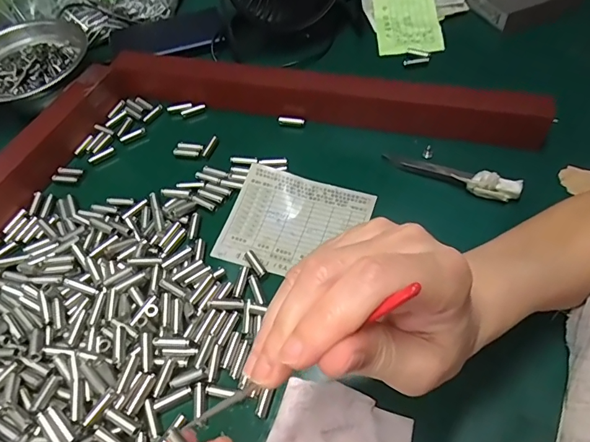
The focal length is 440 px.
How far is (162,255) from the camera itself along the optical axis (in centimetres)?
33.6

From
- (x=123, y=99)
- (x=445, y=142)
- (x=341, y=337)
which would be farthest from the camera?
(x=123, y=99)

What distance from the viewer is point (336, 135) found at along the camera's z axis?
405 millimetres

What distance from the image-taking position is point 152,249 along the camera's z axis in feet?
1.128

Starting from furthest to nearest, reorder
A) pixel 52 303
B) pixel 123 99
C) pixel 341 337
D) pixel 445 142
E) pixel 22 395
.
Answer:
pixel 123 99 > pixel 445 142 > pixel 52 303 > pixel 22 395 > pixel 341 337

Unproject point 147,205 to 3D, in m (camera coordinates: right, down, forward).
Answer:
(-0.124, -0.013, 0.369)

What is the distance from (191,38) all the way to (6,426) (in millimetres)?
483

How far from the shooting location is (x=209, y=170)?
0.382 m

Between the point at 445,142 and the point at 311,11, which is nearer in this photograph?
the point at 445,142

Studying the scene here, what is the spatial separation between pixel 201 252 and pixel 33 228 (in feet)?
0.482

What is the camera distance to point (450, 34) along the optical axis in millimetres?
508

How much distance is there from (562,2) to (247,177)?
13.58 inches

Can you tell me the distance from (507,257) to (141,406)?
9.11 inches

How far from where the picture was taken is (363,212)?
34.6 centimetres

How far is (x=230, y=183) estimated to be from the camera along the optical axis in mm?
374

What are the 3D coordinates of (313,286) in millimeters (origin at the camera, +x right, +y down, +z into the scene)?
(6, 22, 152)

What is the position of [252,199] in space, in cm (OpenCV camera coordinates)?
(-3.5, -1.8, 36.4)

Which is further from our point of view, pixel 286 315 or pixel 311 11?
pixel 311 11

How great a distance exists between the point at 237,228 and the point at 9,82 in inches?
11.10

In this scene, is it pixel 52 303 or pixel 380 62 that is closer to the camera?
pixel 52 303

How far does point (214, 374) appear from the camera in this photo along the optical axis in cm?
28.3

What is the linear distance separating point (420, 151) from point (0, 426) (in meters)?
0.354

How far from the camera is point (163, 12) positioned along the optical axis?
51.3cm
